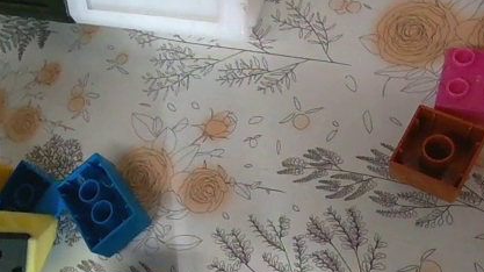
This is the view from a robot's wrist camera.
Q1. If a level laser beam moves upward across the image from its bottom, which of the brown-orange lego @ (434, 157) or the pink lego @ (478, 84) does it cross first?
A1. the brown-orange lego

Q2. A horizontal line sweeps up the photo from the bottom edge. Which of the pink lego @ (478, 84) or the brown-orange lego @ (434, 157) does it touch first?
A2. the brown-orange lego

